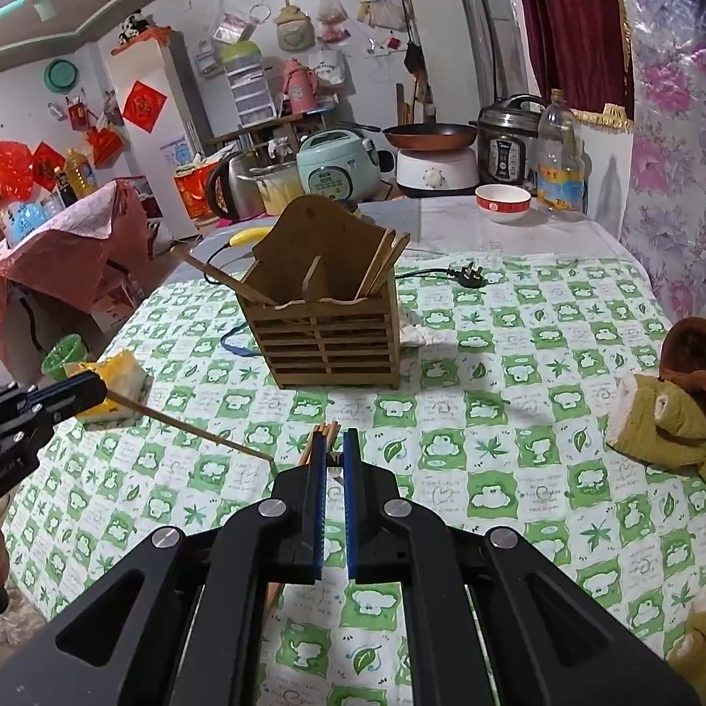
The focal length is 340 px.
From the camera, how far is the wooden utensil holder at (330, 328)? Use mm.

approximately 321 millimeters

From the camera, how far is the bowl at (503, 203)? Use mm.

approximately 559 millimeters

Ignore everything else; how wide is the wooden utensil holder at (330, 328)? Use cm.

approximately 14.5 centimeters

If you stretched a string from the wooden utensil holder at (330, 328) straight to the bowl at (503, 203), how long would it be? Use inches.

approximately 19.2 inches

